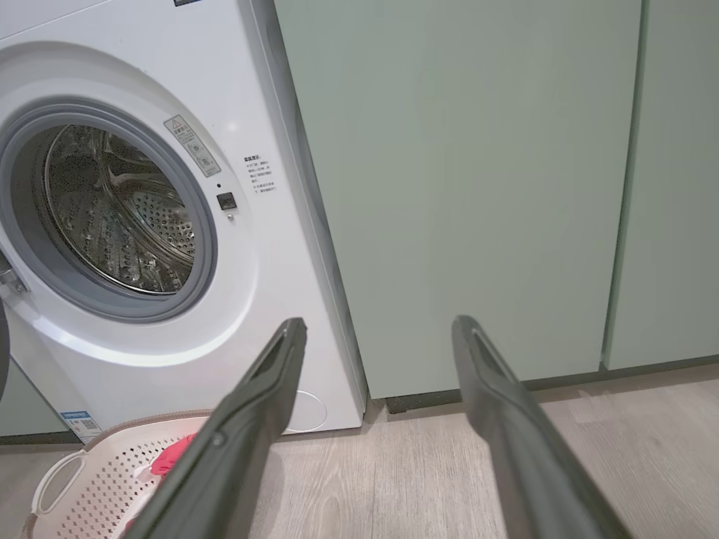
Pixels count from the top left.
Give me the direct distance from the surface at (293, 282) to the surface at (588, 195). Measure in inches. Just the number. 18.0
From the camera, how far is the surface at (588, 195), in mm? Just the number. 518
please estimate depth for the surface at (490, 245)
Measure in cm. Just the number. 55.5
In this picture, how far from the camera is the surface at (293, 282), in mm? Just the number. 585
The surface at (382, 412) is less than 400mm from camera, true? No.
